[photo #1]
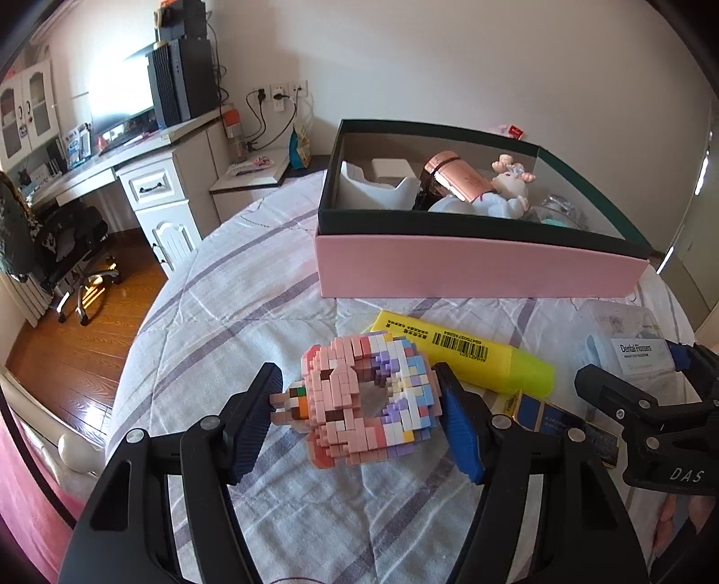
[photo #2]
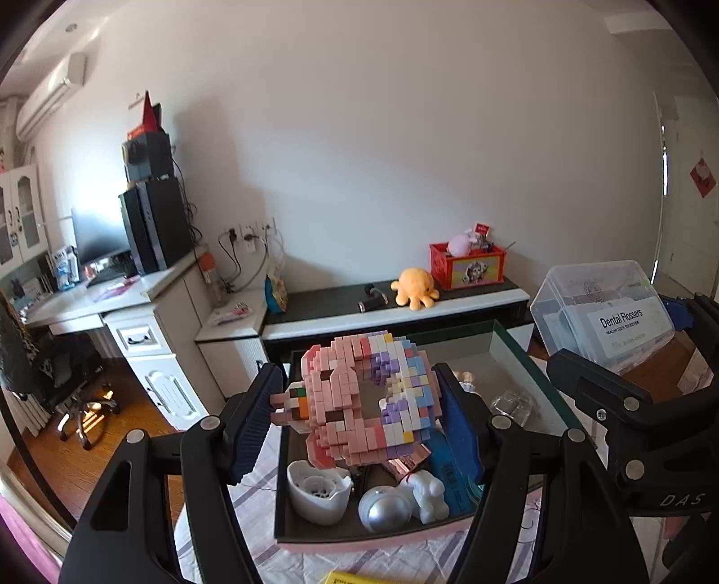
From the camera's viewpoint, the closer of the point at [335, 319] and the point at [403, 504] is the point at [403, 504].
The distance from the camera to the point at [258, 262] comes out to 1274 millimetres.
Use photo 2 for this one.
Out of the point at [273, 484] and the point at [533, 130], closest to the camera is the point at [273, 484].
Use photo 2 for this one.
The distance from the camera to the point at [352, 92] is 1011 millimetres.
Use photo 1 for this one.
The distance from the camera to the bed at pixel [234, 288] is 170 millimetres.
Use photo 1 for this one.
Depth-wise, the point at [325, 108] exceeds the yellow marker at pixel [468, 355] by 930 millimetres.
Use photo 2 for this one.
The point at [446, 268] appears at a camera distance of 1177 millimetres.
